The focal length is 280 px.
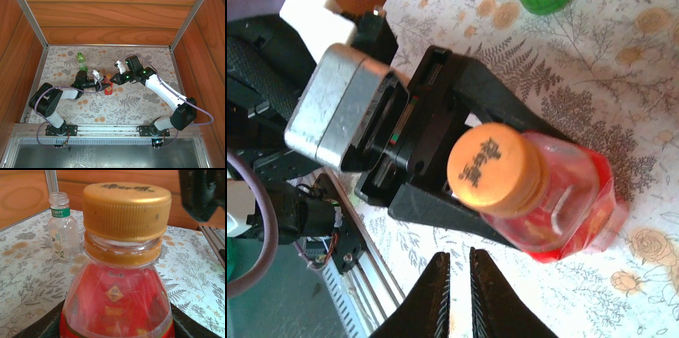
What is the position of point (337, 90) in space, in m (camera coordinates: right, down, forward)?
(-0.039, -0.027, 0.091)

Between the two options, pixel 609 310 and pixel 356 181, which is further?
pixel 356 181

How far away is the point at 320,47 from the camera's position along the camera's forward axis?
0.105 meters

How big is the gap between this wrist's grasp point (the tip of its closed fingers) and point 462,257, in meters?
0.255

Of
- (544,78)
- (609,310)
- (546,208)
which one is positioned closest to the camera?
(546,208)

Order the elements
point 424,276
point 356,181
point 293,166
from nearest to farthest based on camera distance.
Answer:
1. point 424,276
2. point 293,166
3. point 356,181

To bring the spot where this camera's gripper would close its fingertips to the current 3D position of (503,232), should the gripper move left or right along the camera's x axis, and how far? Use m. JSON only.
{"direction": "right", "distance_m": 0.021}

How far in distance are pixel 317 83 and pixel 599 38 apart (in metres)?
0.312

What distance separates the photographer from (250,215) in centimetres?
35.2

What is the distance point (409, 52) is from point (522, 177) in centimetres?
45.7

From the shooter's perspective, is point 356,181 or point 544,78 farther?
point 356,181

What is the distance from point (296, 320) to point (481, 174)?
578mm

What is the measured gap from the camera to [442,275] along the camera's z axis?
75mm

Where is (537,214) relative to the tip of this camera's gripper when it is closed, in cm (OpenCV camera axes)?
(3.3, -1.4, 1.8)

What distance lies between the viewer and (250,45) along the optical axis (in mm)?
143

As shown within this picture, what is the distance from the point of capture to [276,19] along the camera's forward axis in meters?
0.140

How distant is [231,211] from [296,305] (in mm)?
267

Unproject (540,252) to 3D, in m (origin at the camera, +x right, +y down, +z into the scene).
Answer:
(0.039, 0.037, 0.124)

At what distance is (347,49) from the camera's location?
92 mm

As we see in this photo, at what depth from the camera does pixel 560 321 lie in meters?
0.265

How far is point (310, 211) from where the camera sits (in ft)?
1.421

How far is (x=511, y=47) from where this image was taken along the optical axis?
1.179ft

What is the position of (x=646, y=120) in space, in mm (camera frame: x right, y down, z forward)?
(182, -48, 257)

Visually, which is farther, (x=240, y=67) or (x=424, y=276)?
(x=240, y=67)

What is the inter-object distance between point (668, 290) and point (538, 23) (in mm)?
317

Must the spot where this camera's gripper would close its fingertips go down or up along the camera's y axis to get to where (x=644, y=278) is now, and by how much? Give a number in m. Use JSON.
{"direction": "down", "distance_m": 0.061}

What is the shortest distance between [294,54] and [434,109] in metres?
0.086
